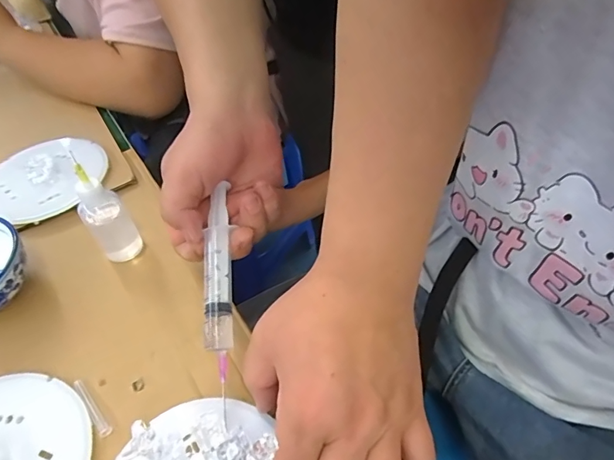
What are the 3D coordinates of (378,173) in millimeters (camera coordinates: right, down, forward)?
(38, -30, 231)

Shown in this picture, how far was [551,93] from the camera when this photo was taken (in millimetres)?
260

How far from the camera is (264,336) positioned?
0.284m

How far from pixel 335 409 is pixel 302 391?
0.021 metres

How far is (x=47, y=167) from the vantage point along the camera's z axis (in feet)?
1.531

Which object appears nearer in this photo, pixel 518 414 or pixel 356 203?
pixel 356 203

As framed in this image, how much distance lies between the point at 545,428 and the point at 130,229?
16.83 inches

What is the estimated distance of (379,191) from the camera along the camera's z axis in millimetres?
234

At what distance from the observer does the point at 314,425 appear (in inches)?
9.31

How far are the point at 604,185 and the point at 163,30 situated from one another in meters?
0.504

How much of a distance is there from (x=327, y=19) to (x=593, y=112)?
16.47 inches

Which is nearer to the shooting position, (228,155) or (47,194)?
(228,155)

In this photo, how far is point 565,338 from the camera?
383 mm

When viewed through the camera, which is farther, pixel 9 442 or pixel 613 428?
pixel 613 428

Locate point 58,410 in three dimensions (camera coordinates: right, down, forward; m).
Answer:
(-0.178, 0.130, 0.314)

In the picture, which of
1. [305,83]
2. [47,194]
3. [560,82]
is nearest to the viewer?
[560,82]

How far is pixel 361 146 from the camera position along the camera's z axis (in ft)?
0.745

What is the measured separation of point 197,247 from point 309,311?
0.129 metres

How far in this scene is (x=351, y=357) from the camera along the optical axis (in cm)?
24.9

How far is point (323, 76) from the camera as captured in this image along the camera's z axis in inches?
25.67

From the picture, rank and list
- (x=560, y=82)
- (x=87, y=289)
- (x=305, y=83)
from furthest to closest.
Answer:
(x=305, y=83)
(x=87, y=289)
(x=560, y=82)

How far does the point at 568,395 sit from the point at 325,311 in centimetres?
29.1

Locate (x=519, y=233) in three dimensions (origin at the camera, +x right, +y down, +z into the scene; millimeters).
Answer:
(157, 2, 324)
